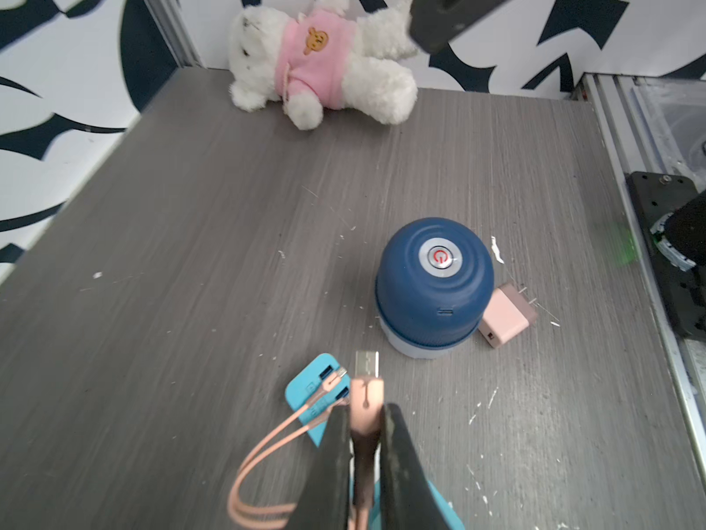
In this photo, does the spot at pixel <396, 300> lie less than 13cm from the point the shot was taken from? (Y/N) N
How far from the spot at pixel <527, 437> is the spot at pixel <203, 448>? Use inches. Somewhere around 11in.
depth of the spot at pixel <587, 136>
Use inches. About 16in from the camera.
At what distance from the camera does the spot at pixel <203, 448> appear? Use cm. It's roughly 26cm from the lens.
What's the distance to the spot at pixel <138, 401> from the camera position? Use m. 0.28m from the camera.
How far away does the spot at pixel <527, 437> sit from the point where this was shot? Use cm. The camera is 25cm from the spot at pixel <527, 437>.
